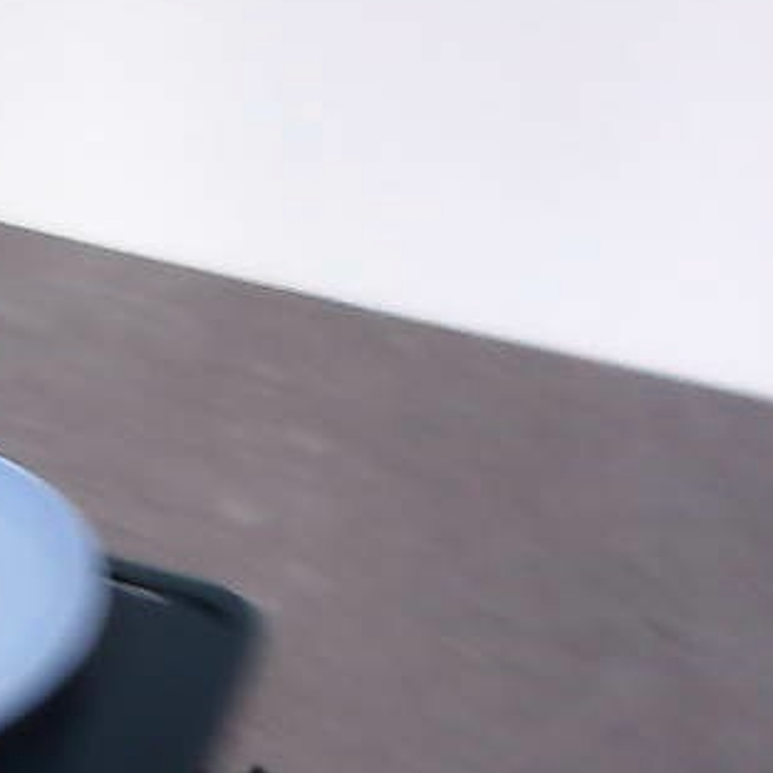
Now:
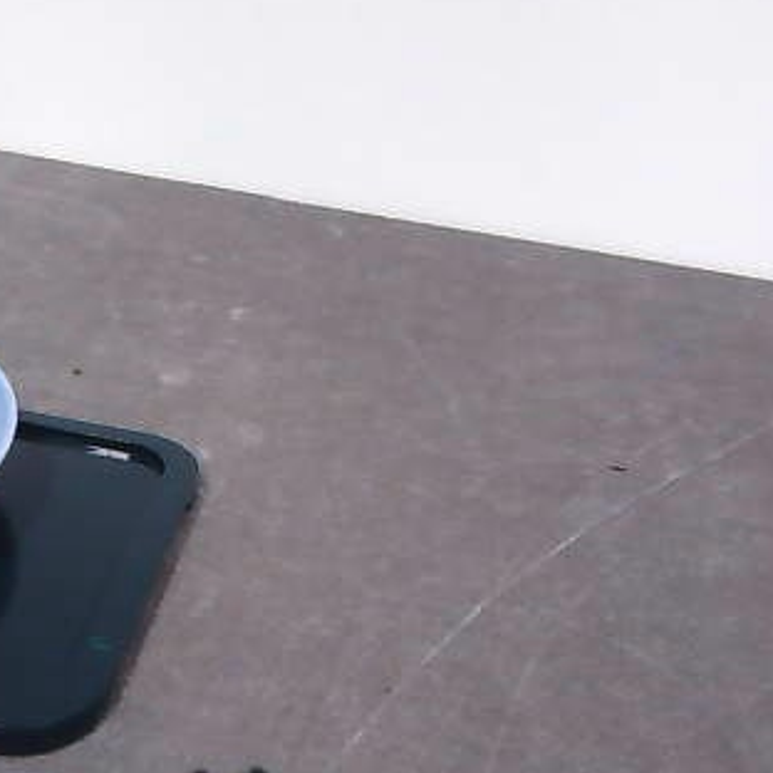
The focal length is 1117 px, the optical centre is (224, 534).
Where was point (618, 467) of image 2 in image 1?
[661, 628]
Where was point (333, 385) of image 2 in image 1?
[391, 525]
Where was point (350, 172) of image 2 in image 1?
[420, 282]
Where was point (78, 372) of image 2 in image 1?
[153, 508]
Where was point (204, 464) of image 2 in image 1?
[267, 617]
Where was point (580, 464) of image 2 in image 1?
[623, 624]
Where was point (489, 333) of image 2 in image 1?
[544, 467]
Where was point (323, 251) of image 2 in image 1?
[389, 367]
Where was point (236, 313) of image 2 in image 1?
[304, 440]
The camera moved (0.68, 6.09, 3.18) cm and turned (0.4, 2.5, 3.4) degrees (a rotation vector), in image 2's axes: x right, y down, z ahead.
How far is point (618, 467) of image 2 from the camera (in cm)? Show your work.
Same point in image 1: (661, 628)
Lens distortion: small
Without the rotation = (661, 628) rotated by (-0.4, -2.5, -3.4) degrees = (611, 610)
Parallax in y = 610 − 467 = 143 px
Pixels from centre = 610 − 534 = 76 px
Depth = (focal length × move down − pixels from centre × move ahead) / parallax = (1117 × 6.09 − 76 × 3.18) / 143 = (6802.53 − 241.68) / 143 = 6560.85 / 143 = 45.9 cm
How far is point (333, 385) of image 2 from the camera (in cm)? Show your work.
Same point in image 1: (391, 525)
Lens distortion: small
Without the rotation = (391, 525) rotated by (-0.4, -2.5, -3.4) degrees = (341, 524)
Parallax in y = 524 − 385 = 139 px
Pixels from centre = 524 − 534 = -10 px
Depth = (focal length × move down − pixels from centre × move ahead) / parallax = (1117 × 6.09 − (-10) × 3.18) / 139 = (6802.53 − (-31.8)) / 139 = 6834.33 / 139 = 49.2 cm
